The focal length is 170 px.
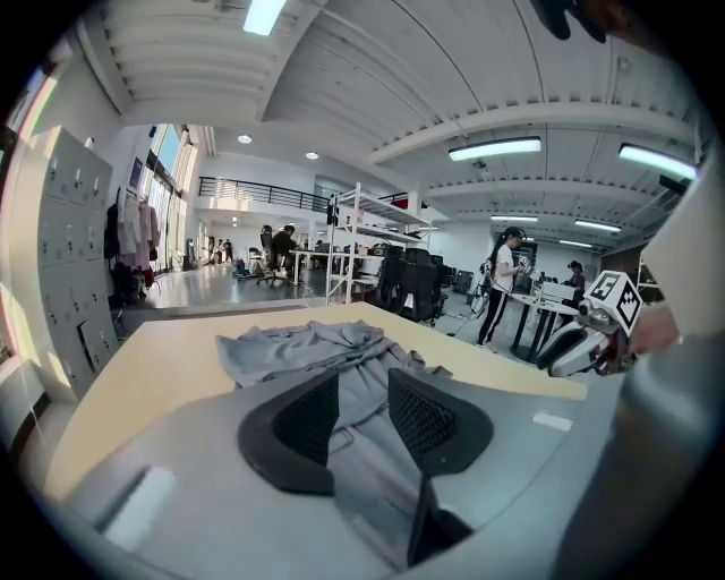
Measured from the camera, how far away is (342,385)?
0.308 meters

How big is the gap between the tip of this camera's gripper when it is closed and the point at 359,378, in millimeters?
258

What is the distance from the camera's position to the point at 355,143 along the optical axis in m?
2.335

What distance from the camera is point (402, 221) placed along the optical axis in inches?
134.33

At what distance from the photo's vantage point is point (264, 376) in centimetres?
27.9

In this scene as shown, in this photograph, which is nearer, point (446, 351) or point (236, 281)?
point (446, 351)

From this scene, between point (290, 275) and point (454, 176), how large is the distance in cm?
418.7

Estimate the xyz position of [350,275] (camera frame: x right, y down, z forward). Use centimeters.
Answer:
(-12.8, -16.6, 230.6)

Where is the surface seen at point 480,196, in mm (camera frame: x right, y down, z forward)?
(2917, -2214, 3338)

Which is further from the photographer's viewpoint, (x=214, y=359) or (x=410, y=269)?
(x=410, y=269)

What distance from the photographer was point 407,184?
331.6 centimetres

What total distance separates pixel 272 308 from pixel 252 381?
2347mm

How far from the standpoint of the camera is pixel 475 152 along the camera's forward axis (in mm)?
1567

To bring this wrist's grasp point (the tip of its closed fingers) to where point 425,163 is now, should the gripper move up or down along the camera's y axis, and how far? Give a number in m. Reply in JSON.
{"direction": "up", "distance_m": 2.370}

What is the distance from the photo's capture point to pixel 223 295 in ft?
7.745

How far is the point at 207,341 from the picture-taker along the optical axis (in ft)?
1.210

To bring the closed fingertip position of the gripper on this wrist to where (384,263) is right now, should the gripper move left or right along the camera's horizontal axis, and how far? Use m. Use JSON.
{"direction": "right", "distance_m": 0.280}

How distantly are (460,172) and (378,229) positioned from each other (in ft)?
7.210

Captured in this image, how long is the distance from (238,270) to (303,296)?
8.139ft

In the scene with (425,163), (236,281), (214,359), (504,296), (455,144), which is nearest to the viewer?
(214,359)

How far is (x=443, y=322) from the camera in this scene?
2.882 metres

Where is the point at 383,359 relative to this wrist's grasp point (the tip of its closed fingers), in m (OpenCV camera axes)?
(0.050, 0.125, 0.294)

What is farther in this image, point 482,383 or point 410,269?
point 410,269

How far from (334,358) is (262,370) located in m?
0.153

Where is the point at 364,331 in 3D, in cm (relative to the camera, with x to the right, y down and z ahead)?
(1.1, 11.8, 45.8)

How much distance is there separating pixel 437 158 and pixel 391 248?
2.052 metres

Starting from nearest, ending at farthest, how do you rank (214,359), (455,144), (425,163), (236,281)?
(214,359) → (455,144) → (425,163) → (236,281)
